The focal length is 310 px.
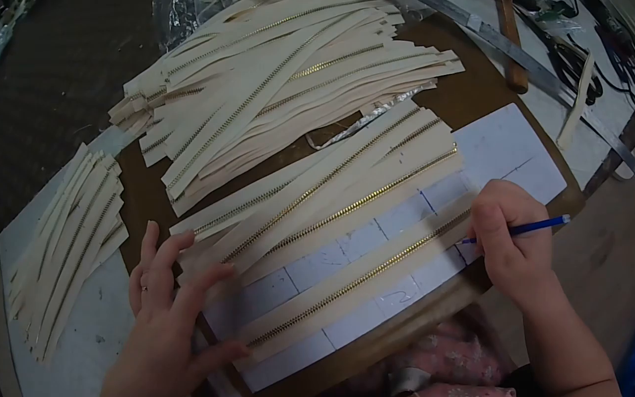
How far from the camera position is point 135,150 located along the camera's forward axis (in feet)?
0.936

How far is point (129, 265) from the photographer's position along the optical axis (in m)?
0.261

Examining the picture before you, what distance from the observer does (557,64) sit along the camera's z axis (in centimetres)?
30.3

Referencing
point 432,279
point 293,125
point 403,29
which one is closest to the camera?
point 432,279

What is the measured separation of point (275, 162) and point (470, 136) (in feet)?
0.624

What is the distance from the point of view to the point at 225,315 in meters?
0.240

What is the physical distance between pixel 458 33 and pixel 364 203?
0.263 metres

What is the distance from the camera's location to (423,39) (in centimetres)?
30.3

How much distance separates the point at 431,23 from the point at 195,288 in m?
0.382

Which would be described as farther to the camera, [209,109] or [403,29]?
[403,29]

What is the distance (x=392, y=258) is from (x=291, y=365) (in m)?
0.127

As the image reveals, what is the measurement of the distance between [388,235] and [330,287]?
66mm

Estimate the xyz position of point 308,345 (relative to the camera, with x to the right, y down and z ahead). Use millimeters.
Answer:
(-11, 120, 231)

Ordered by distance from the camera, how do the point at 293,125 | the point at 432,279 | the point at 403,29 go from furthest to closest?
the point at 403,29
the point at 293,125
the point at 432,279

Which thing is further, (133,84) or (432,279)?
(133,84)

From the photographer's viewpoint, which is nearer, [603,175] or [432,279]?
[432,279]

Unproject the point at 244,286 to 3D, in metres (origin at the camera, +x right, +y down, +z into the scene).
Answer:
(-0.064, 0.073, 0.249)

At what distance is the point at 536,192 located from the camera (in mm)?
253

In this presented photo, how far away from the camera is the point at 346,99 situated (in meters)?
0.279

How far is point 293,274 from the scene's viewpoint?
0.816 ft

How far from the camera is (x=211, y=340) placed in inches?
9.25

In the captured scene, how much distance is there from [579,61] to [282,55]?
43.7 centimetres

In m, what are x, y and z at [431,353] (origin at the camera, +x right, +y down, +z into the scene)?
(0.122, 0.173, 0.291)
